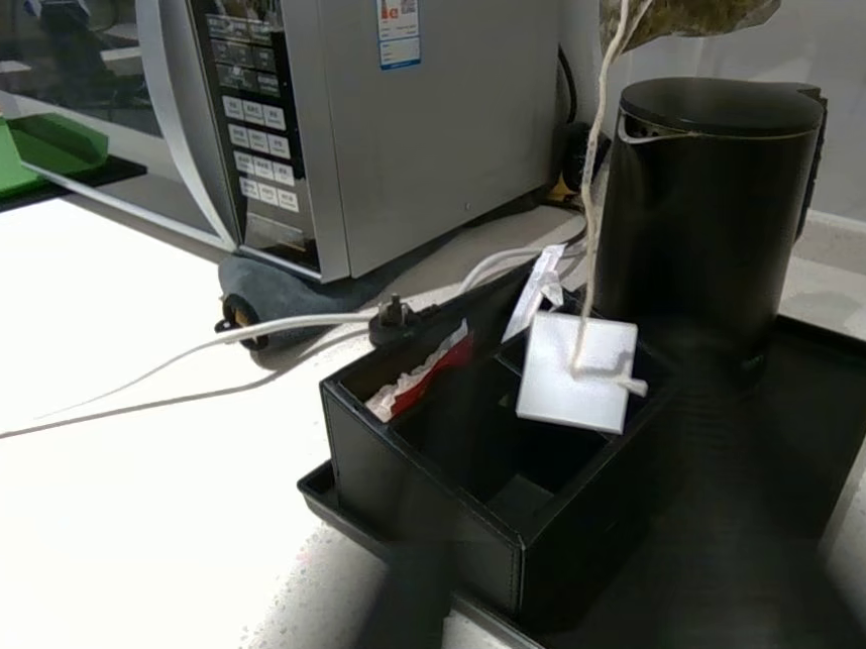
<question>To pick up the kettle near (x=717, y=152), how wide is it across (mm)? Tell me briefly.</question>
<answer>Edge to edge, the kettle near (x=717, y=152) spans 122 millimetres.</answer>
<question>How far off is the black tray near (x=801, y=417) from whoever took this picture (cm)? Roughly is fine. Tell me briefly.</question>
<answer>The depth of the black tray near (x=801, y=417) is 42 centimetres.</answer>
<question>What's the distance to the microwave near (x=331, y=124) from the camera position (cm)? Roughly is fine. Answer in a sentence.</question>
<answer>The camera is separated from the microwave near (x=331, y=124) by 47 centimetres.</answer>
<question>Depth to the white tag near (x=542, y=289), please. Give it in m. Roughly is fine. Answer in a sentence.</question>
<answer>From the lens, the white tag near (x=542, y=289) is about 0.39 metres away.</answer>
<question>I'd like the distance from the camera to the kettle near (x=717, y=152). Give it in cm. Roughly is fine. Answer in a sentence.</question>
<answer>The z-distance from the camera to the kettle near (x=717, y=152) is 35 centimetres.</answer>
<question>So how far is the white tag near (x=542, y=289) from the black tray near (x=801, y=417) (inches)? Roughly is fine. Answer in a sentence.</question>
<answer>The segment joining the white tag near (x=542, y=289) and the black tray near (x=801, y=417) has a length of 7 inches.</answer>
